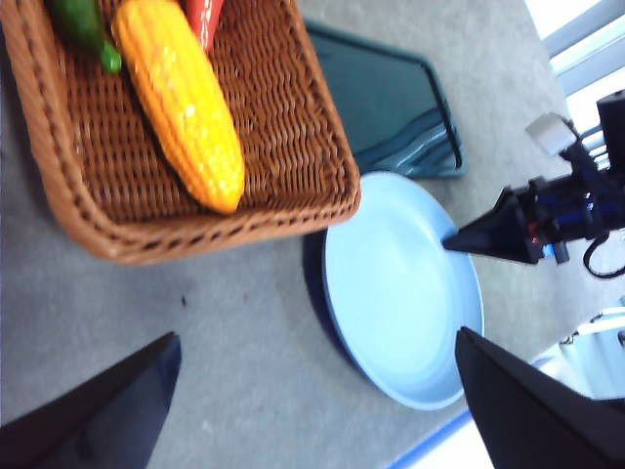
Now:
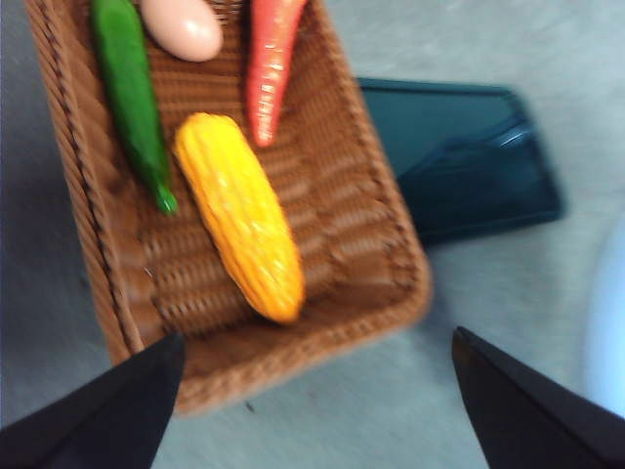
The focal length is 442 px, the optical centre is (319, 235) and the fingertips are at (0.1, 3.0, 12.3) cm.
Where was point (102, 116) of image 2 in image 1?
out of view
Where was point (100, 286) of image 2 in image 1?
[39, 125]
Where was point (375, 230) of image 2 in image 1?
[313, 142]
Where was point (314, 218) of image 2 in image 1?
[254, 132]
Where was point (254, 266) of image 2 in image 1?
[198, 148]
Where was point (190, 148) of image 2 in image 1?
[133, 22]
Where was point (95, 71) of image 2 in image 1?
out of view
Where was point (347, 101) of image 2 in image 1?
[287, 16]
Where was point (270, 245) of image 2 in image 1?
[215, 128]
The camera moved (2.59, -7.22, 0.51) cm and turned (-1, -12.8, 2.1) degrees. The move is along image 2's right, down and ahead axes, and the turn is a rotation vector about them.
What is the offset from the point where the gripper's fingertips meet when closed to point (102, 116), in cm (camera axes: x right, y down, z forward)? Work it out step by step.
Match in image 1: out of view, so can't triangulate
Depth by eye ≈ 26.7 cm
Right of the camera = (x - centre x) × depth / focal length = (102 - 319) × 26.7 / 442 = -13.1 cm
Down from the camera = (y - centre y) × depth / focal length = (116 - 235) × 26.7 / 442 = -7.2 cm
From the fingertips = (right, down, depth) - fingertips = (-13.1, -7.2, 26.7) - (0.1, 3.0, 12.3) = (-13.2, -10.2, 14.4) cm
Between the fingers? no
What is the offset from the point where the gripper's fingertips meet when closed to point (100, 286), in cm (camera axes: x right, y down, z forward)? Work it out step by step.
Match in image 1: (39, 125)
Lens distortion: small
Without the rotation = (39, 125) rotated by (1, 12.8, -2.1) degrees = (158, 136)
Shift in y = 136 - 286 = -150 px
Pixels from centre = 136 - 235 = -99 px
Depth = (focal length × move down - pixels from centre × move ahead) / shift = (442 × (-7.22) - (-99) × 0.51) / (-150) = (-3191.24 - (-50.49)) / (-150) = -3140.75 / (-150) = 20.9 cm
Right of the camera = (x - centre x) × depth / focal length = (100 - 319) × 20.9 / 442 = -10.4 cm
Down from the camera = (y - centre y) × depth / focal length = (286 - 235) × 20.9 / 442 = 2.4 cm
From the fingertips = (right, down, depth) - fingertips = (-10.4, 2.4, 20.9) - (0.1, 3.0, 12.3) = (-10.5, -0.6, 8.6) cm
Between the fingers? no
